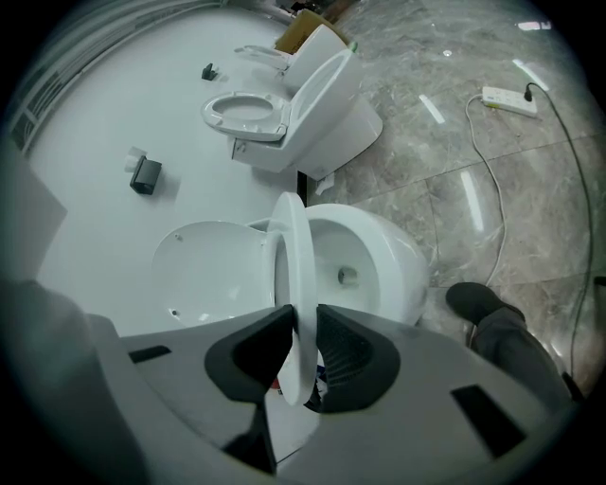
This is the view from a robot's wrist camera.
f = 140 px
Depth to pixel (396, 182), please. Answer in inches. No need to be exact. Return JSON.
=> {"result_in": 21}
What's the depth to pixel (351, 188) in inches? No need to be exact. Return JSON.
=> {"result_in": 30}
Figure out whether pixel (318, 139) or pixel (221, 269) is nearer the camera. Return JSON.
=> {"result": "pixel (221, 269)"}
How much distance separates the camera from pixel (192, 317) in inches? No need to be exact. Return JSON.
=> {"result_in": 14}
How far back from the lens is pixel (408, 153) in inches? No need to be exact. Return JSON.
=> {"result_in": 19}
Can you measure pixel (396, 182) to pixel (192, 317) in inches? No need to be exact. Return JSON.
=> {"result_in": 37}
